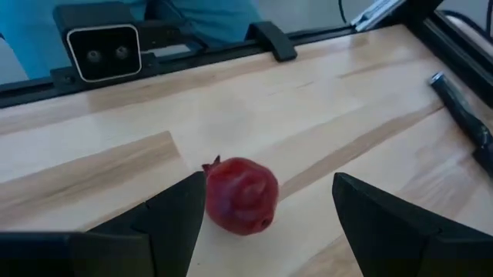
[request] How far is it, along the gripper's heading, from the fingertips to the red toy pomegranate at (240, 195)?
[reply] 2.3 cm
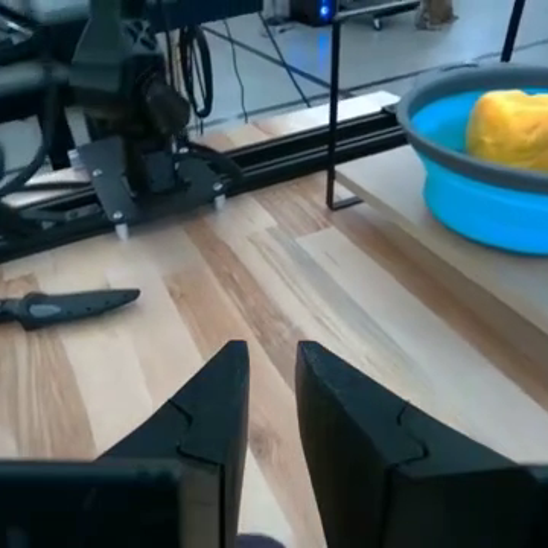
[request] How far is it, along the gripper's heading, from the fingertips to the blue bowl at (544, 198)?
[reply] 19.6 cm
